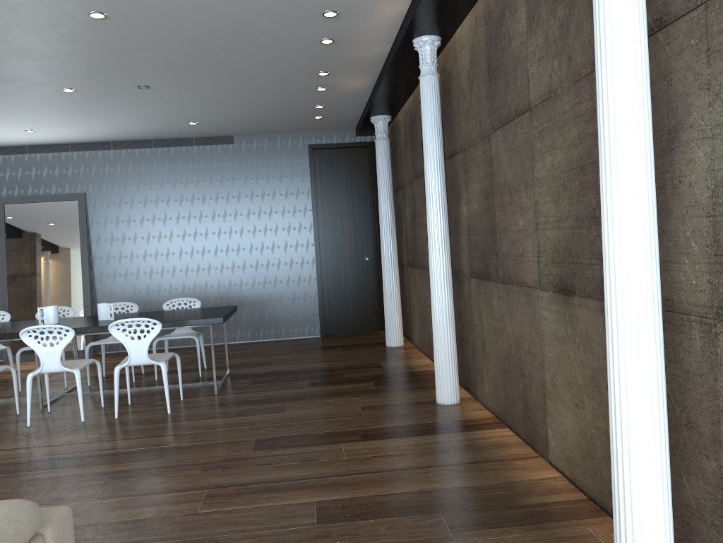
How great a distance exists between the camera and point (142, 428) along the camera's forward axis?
15.9 feet

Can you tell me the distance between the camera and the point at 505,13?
148 inches

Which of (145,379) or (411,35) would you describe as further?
(145,379)

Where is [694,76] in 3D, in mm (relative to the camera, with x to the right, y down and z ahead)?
(1088, -636, 2047)

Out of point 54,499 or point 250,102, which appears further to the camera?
point 250,102

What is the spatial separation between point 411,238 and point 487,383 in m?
3.15

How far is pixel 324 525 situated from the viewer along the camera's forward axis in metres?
2.97

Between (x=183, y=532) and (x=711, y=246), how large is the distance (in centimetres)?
258

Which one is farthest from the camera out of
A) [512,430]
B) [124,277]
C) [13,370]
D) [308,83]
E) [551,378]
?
[124,277]

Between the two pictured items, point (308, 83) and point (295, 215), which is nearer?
point (308, 83)

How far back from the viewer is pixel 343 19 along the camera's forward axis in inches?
184

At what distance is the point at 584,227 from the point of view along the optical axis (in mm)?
2913

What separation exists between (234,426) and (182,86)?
346 centimetres

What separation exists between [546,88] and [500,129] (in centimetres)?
77

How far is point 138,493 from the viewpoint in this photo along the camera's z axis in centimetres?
353

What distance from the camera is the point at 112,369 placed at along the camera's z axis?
24.9ft

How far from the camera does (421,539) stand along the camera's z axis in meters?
2.77

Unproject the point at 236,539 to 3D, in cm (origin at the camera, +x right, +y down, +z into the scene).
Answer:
(-57, 123, 289)

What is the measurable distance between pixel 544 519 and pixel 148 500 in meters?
2.08

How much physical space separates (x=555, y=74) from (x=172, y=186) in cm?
689

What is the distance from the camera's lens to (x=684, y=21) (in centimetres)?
208

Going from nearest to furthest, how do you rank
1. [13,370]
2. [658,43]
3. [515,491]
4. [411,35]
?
[658,43] → [515,491] → [411,35] → [13,370]

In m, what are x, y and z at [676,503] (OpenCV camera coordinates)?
(1.17, 0.86, 2.31)
